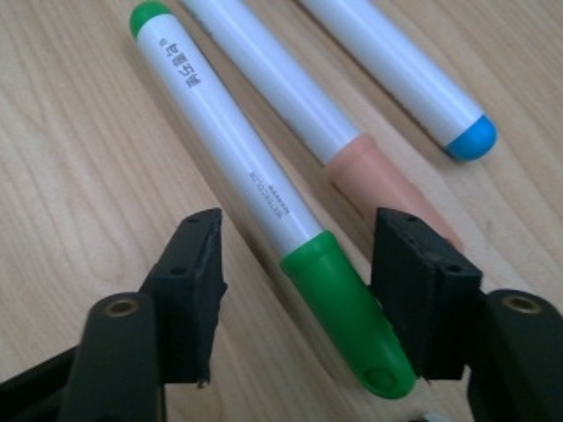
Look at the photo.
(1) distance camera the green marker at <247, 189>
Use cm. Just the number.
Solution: 11.1
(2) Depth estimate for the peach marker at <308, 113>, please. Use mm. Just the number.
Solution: 113
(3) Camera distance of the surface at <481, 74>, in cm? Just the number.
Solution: 14.1
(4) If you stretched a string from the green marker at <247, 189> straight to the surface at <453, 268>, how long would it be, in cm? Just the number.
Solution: 6.0
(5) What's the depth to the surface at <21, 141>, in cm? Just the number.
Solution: 11.7
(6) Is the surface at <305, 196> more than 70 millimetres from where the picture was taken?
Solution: Yes.
